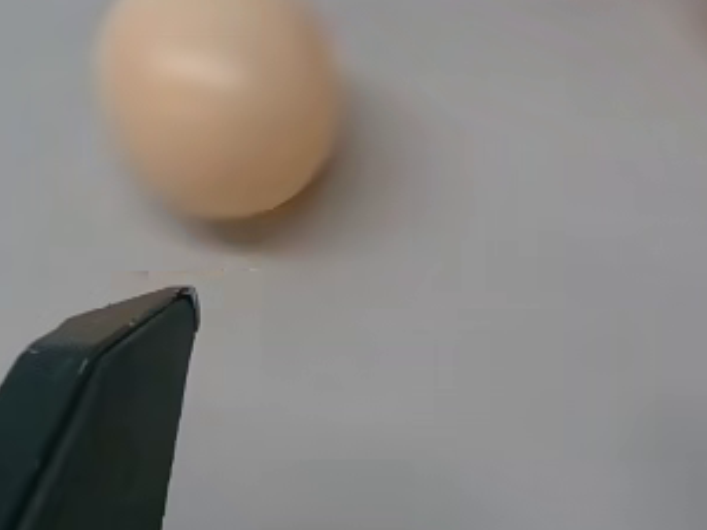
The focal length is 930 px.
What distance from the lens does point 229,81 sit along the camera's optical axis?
14.6cm

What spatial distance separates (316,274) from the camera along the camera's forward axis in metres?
0.153

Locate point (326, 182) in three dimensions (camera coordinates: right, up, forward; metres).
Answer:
(-0.005, 0.015, 0.166)

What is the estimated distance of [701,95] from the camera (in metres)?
0.169

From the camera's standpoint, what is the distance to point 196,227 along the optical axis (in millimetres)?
162

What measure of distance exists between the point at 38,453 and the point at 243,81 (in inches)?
3.55

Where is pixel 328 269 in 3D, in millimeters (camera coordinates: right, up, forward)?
(-4, -1, 153)

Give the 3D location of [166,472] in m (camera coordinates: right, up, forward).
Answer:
(-0.018, -0.020, 0.092)

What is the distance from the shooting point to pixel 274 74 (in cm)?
14.8

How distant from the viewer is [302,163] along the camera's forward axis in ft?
0.511

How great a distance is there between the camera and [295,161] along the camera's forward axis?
0.155 metres

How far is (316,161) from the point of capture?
0.517 feet

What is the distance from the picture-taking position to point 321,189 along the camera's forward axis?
0.165m
